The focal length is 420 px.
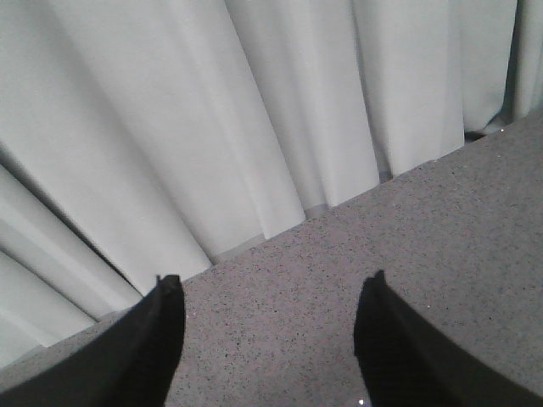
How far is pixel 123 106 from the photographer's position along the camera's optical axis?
1.445 ft

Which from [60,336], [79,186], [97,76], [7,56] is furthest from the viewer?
[60,336]

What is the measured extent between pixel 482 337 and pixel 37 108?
1.704 ft

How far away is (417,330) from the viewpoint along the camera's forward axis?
8.5cm

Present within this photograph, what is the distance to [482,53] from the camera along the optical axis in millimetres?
599

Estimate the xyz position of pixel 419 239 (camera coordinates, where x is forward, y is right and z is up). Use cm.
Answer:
(58.3, 20.4, -7.3)

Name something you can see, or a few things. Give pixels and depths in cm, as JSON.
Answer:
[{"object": "curtain", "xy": [212, 109], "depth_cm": 46.2}]

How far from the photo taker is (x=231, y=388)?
1.635 ft

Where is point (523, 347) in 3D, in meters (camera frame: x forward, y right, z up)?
(0.464, 0.276, -0.177)

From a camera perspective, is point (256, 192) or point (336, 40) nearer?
point (336, 40)

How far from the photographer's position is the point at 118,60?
410mm

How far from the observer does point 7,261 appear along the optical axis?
480mm

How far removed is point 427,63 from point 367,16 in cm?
9.8

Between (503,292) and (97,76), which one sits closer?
(97,76)

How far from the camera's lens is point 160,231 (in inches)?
21.01

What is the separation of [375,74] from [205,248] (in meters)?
0.342

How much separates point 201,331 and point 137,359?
513 millimetres

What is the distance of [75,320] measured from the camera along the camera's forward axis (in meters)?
0.577
